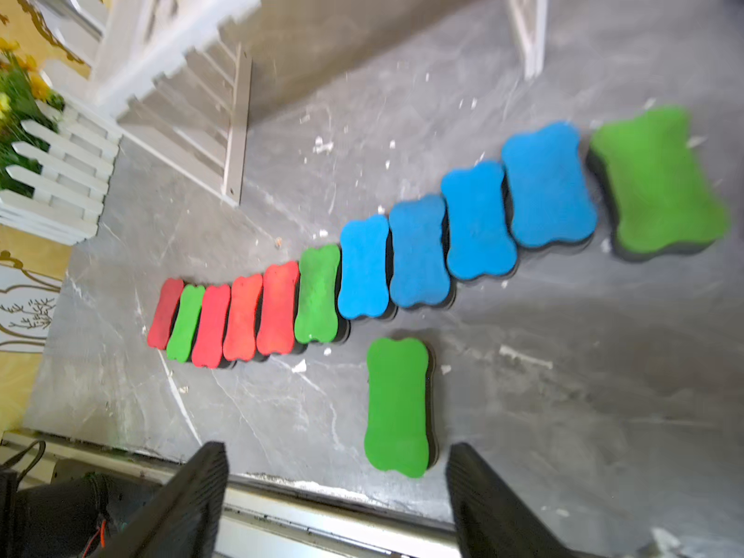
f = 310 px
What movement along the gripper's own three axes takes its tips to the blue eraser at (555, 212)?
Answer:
0.120 m right, 0.043 m up and 0.106 m forward
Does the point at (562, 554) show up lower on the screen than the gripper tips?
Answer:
yes
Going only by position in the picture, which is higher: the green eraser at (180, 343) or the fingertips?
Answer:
the green eraser at (180, 343)
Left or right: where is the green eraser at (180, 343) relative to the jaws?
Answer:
left
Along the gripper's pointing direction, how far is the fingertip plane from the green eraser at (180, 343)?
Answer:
approximately 0.177 m
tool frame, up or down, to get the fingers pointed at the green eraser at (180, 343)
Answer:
down
